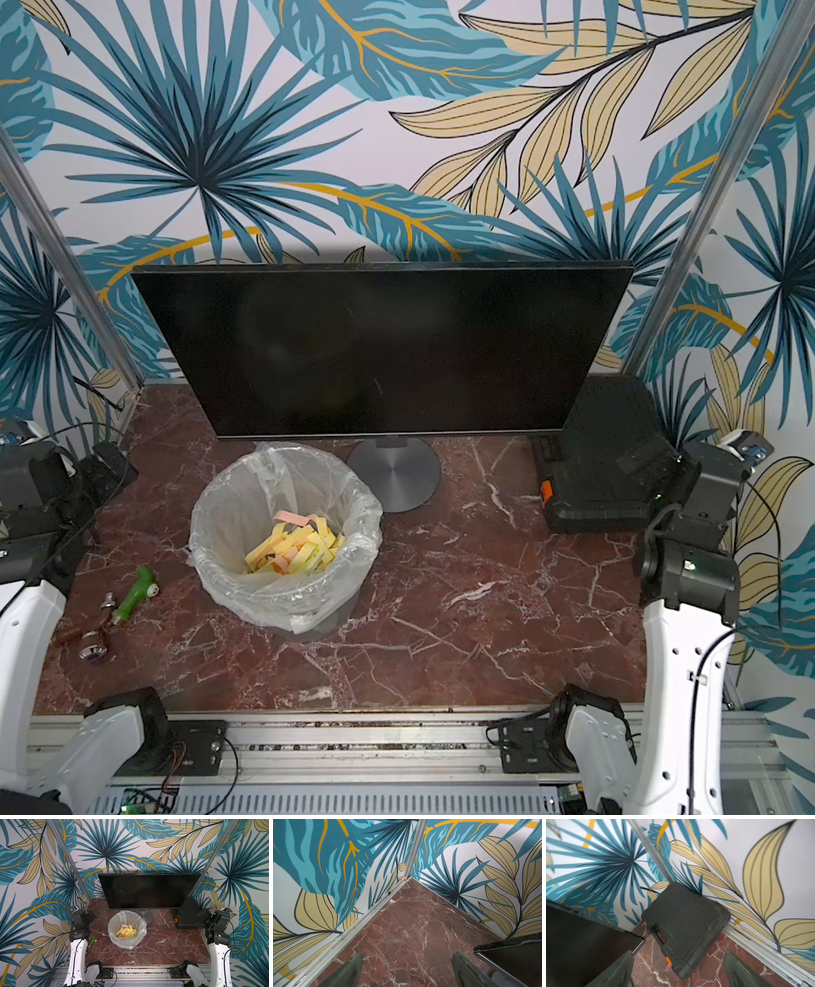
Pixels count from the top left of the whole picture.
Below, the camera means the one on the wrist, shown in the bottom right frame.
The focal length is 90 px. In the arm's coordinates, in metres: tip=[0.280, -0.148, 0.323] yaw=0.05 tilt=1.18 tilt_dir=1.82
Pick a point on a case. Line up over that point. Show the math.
Case: at (685, 926)
Going straight down, the gripper lands at: (719, 974)
Gap right in the picture ~ -0.082 m
Gap up in the picture ~ 0.143 m
Picture right, in the arm's axes = (cos(yaw), sin(yaw)) = (cos(0.05), sin(0.05)) = (0.999, 0.050)
Picture up, in the arm's axes = (-sin(yaw), cos(yaw)) = (-0.050, 0.999)
Move = gap right * picture right + gap up * picture up = -0.082 * (0.999, 0.050) + 0.143 * (-0.050, 0.999) = (-0.089, 0.139) m
Target = tip + move = (0.280, -0.148) + (-0.089, 0.139) = (0.191, -0.009) m
Length of the move = sqrt((-0.089)**2 + 0.139**2) = 0.165 m
Already lined up (within 0.02 m)? 0.165 >= 0.02, so no
